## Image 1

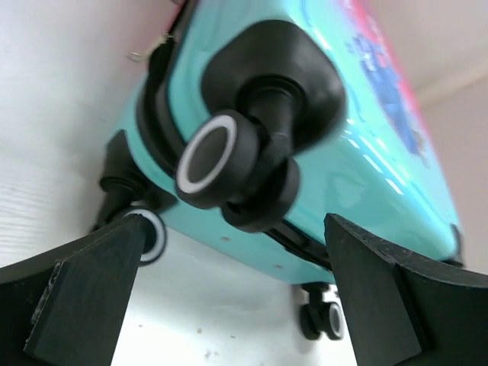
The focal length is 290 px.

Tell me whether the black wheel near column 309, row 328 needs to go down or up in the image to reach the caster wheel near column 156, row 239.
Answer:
up
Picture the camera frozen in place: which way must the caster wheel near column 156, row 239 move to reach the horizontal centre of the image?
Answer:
right
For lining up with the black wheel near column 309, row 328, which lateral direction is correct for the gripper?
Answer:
right
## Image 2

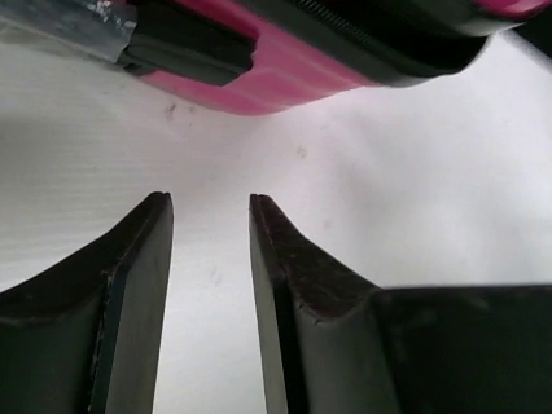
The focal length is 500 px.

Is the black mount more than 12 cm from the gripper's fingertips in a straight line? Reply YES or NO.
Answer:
NO
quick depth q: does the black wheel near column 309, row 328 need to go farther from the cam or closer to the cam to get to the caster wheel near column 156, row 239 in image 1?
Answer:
closer
